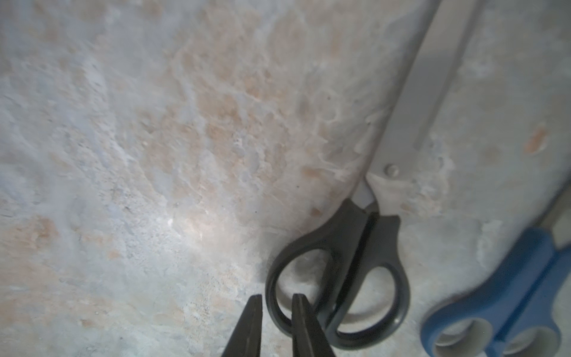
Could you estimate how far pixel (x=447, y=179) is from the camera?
0.083 metres
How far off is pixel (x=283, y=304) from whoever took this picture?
0.110 metres
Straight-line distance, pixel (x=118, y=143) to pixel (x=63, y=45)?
0.036 metres
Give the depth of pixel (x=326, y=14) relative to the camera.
0.068 metres
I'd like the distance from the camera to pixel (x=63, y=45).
0.076 metres
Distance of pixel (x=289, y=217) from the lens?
0.093 metres
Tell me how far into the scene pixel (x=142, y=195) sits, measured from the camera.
0.094 metres
